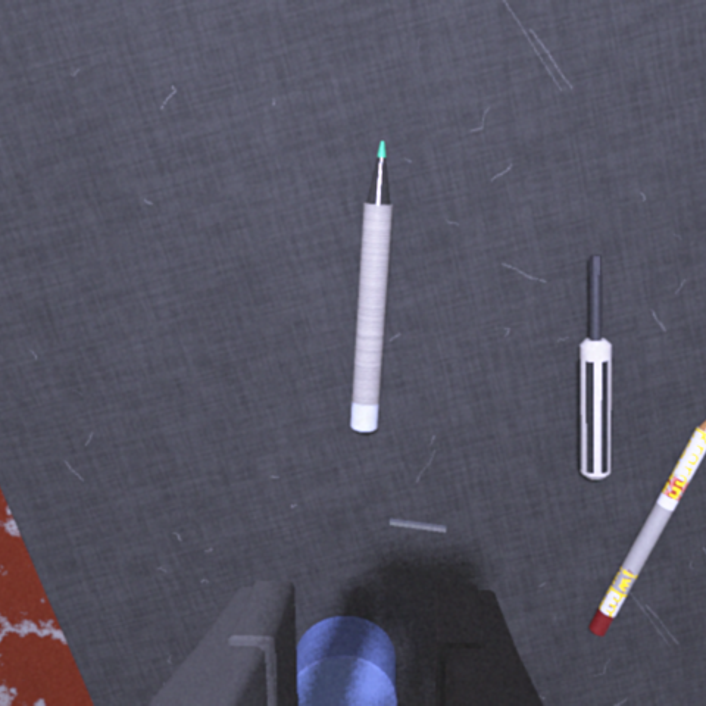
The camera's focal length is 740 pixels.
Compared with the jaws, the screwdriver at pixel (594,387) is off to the right.
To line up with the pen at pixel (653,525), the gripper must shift right.
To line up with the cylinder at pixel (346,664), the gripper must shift left.
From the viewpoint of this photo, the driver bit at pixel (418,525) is 41.8 centimeters away.
